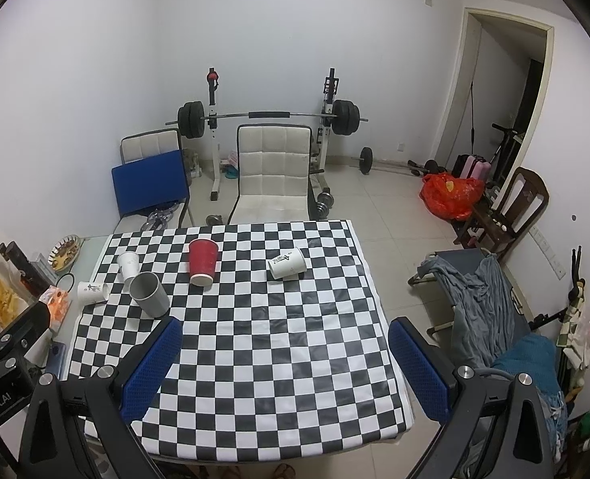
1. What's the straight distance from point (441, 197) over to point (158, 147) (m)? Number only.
2.50
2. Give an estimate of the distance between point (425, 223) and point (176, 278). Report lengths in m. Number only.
2.29
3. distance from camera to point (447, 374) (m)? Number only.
0.07
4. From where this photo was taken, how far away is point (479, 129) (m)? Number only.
2.51
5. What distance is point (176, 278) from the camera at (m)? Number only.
0.69
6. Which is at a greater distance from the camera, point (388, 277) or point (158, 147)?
point (388, 277)
